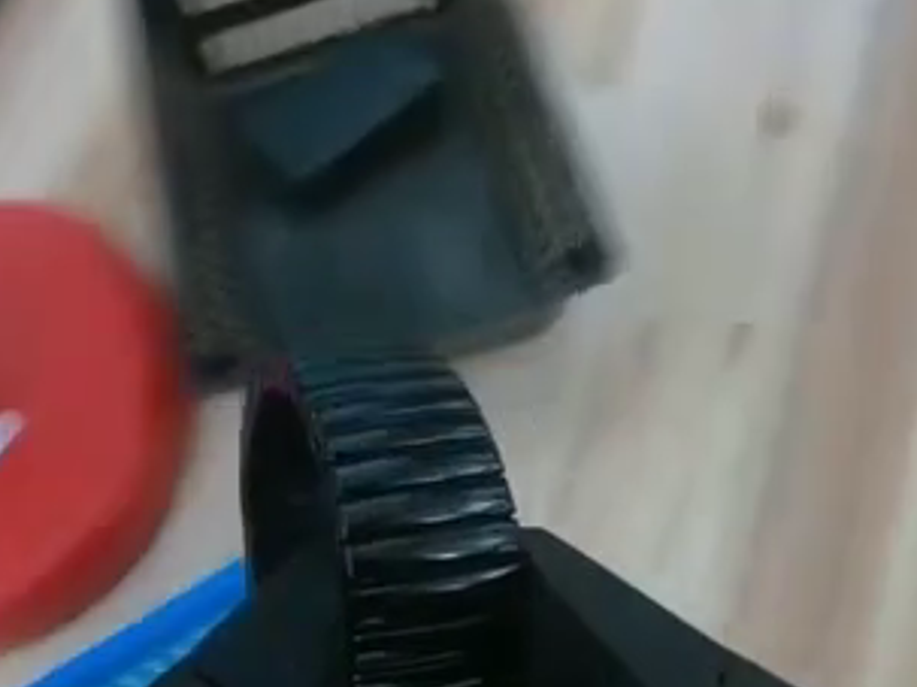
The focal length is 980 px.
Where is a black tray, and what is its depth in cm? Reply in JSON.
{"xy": [379, 207], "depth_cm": 31.9}
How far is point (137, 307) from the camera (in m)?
0.297
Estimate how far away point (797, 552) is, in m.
0.259
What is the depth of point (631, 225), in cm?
30.2
